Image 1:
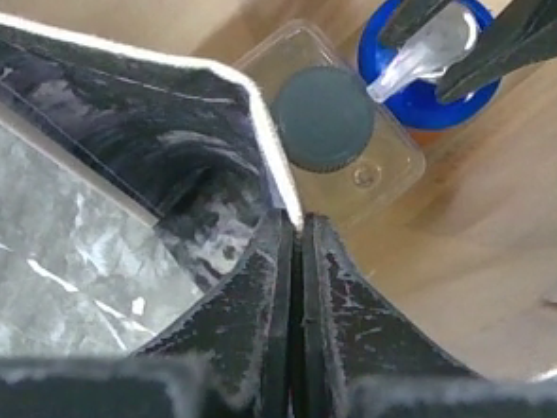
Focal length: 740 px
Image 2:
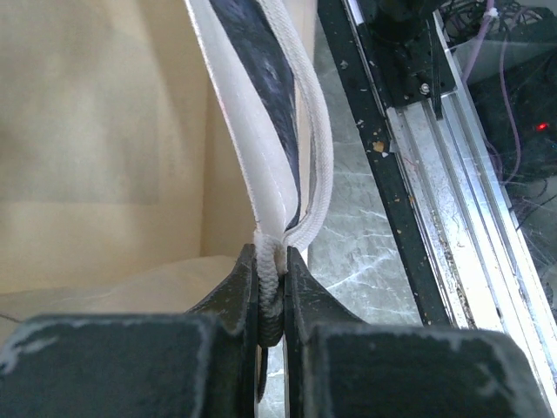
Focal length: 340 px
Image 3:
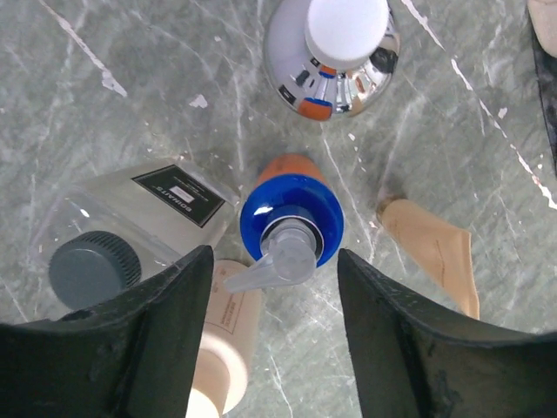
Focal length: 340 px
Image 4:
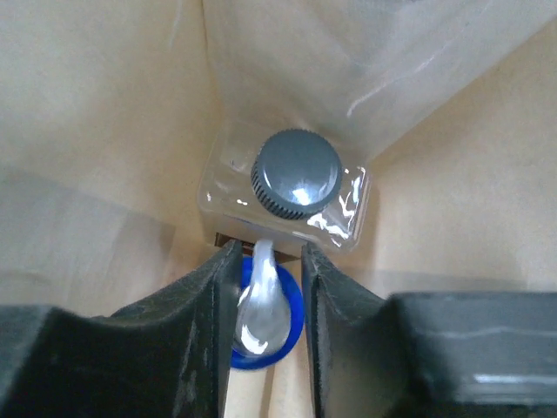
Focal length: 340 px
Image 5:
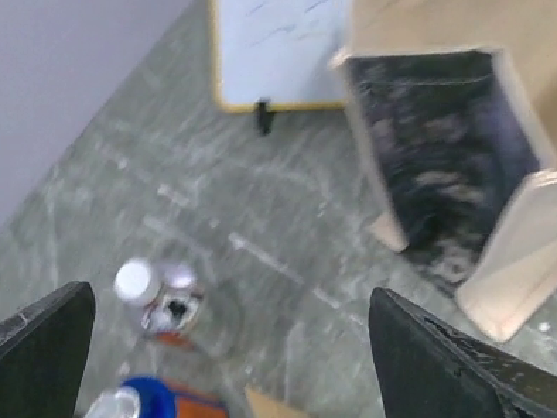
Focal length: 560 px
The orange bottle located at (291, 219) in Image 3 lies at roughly 15.4 cm from the camera.
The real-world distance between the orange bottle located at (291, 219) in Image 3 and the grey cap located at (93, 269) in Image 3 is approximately 8.6 cm.
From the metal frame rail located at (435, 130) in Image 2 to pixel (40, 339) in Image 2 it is 42.7 cm.
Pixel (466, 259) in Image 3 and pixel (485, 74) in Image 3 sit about 19.0 cm from each other.
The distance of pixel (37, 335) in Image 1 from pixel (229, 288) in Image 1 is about 32.1 cm.
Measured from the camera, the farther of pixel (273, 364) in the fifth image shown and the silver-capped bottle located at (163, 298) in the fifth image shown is pixel (273, 364) in the fifth image shown.
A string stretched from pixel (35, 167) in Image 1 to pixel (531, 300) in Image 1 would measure 30.0 cm.
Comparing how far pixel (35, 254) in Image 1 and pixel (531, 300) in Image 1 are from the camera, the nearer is pixel (531, 300) in Image 1.
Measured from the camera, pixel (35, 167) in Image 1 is 41.0 cm away.
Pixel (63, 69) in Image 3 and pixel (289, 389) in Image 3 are 37.9 cm apart.
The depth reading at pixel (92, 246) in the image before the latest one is 13.9 cm.
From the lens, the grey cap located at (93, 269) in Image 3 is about 13.9 cm away.
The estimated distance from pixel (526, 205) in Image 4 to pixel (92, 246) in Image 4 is 15.9 cm.
